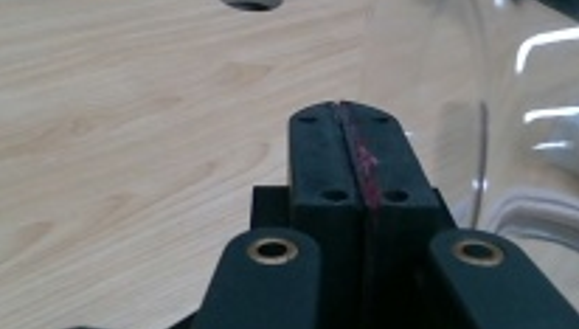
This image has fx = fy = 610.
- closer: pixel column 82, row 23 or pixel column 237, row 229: pixel column 237, row 229
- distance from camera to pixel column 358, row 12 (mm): 456
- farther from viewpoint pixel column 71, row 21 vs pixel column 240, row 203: pixel column 71, row 21
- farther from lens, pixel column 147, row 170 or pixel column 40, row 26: pixel column 40, row 26
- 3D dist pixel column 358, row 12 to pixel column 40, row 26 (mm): 226
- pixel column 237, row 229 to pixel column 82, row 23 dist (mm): 199
